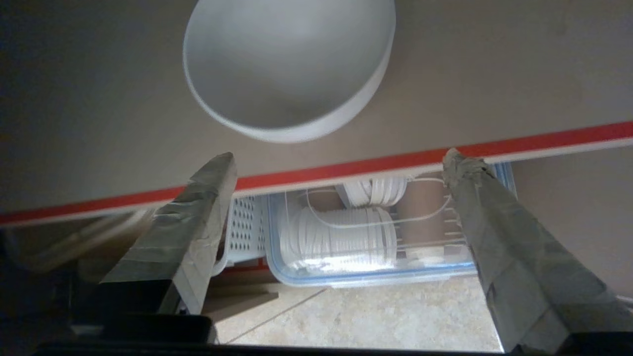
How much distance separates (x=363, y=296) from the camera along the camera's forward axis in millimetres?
670

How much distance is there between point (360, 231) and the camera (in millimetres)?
409

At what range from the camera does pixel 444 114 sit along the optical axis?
0.211 meters

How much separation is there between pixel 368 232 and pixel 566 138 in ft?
0.834

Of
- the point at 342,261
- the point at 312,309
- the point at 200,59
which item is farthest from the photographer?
the point at 312,309

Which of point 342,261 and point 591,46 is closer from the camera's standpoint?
point 591,46

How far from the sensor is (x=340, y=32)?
0.692ft

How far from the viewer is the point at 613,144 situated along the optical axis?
178 millimetres

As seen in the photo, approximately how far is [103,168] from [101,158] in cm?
1.0

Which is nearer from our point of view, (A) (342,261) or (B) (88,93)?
(B) (88,93)

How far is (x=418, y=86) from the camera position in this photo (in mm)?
219

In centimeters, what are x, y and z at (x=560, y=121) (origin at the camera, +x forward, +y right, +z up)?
(19.3, 14.8, 3.5)

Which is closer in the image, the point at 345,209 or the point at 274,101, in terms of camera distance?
the point at 274,101

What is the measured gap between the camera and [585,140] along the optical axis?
0.181m

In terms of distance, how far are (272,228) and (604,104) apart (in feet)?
1.157

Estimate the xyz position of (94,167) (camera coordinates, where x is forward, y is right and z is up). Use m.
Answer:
(0.261, -0.185, 0.009)

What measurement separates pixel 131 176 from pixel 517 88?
0.285 m

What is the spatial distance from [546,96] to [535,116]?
16 mm

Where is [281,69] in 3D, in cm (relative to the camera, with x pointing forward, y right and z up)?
(21.9, -2.6, 7.5)

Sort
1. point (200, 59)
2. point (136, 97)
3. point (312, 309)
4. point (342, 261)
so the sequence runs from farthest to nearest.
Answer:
point (312, 309) > point (342, 261) > point (136, 97) > point (200, 59)

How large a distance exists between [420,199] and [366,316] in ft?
1.145

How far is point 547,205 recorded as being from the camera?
1.126 feet

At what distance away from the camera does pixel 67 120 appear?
28.2cm
